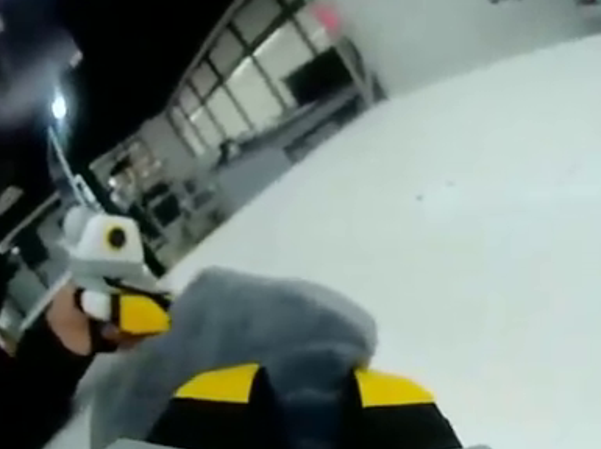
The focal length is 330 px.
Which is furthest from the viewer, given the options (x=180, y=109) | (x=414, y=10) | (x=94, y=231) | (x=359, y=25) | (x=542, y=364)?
(x=180, y=109)

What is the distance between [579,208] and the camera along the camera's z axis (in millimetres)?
161

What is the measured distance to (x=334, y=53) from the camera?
121.81 inches

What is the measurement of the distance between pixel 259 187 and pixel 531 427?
2494mm

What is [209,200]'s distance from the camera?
3399 millimetres

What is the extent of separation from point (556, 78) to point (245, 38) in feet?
14.320

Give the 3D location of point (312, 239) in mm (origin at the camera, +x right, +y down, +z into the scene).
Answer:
(14, 17, 371)

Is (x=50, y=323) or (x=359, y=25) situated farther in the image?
(x=359, y=25)

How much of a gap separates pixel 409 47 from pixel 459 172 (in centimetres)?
236.8

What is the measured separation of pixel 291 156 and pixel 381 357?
2057mm

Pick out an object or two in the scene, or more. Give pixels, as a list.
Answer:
- grey towel (267,314)

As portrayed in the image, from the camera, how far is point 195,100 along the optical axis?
5.407 metres

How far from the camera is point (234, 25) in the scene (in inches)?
151.98

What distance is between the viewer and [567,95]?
28.7cm

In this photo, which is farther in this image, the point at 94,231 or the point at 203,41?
the point at 203,41

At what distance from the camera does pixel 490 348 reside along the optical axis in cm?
13.5

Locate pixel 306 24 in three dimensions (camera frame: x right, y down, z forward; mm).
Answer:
(75, -2257, 3236)

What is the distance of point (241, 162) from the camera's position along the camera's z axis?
7.995 ft
